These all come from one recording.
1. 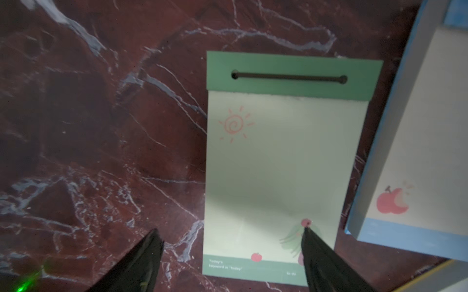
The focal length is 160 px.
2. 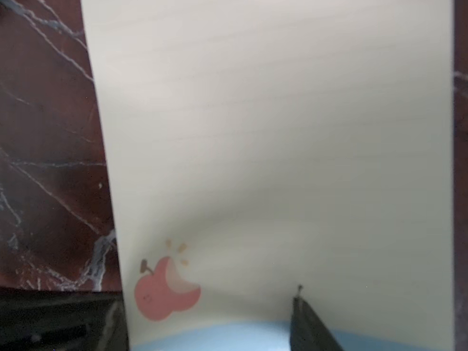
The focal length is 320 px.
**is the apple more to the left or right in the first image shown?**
right

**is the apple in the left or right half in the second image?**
left

